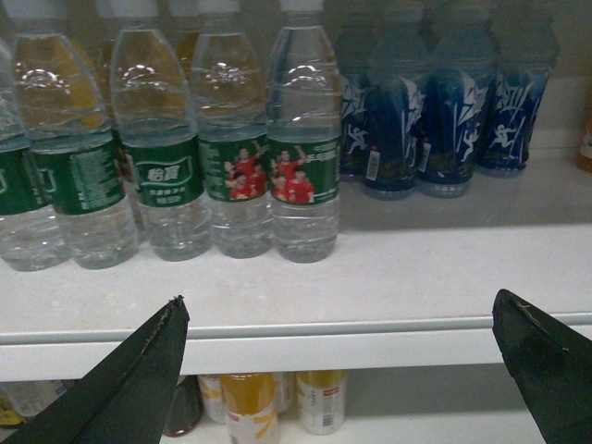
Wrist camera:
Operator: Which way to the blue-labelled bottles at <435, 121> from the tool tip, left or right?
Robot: right
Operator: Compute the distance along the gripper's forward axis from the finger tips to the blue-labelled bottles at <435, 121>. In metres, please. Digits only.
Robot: 0.366
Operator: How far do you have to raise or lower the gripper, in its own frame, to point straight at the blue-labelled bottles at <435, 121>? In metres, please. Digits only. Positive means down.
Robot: 0.039
